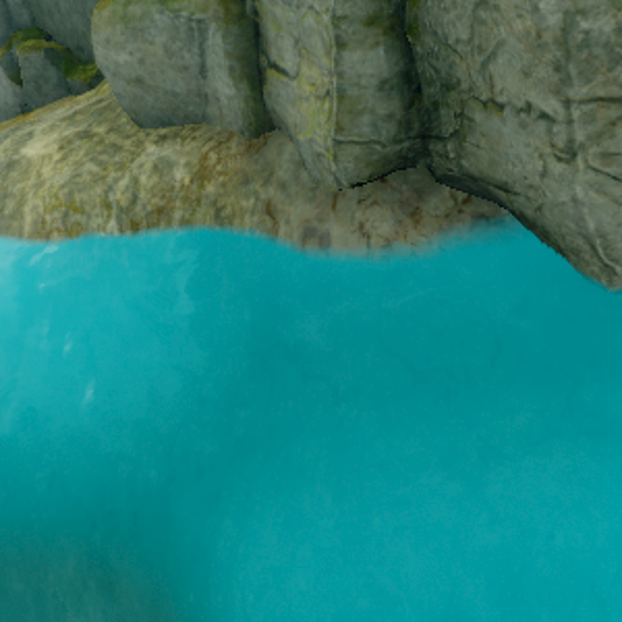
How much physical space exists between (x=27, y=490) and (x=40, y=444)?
86 centimetres

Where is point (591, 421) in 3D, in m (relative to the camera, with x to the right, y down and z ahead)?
(3.02, 1.14, 8.09)

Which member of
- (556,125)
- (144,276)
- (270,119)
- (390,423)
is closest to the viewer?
(556,125)

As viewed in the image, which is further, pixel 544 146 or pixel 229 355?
pixel 229 355

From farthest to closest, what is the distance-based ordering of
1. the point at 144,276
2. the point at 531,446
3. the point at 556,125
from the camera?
the point at 144,276 > the point at 531,446 > the point at 556,125

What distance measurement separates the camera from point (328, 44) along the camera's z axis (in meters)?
8.16

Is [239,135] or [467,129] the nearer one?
[467,129]

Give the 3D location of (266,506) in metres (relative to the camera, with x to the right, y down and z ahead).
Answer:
(-0.67, 2.60, 9.48)

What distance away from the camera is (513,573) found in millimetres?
7651

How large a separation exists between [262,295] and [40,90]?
10348 mm

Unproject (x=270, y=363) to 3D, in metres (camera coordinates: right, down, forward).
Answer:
(-0.69, 0.77, 10.56)

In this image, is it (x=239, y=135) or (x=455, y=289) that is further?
(x=239, y=135)

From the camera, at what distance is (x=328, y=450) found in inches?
368

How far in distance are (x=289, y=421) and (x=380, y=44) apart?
17.8ft

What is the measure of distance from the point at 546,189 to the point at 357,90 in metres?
2.53

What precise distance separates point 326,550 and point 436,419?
207 cm

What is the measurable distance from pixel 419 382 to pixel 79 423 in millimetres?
6313

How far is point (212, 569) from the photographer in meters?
9.86

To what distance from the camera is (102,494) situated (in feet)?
38.3

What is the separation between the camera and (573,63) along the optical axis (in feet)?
21.2

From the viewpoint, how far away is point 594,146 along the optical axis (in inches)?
276

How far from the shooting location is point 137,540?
11356 mm

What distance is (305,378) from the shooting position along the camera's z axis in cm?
994
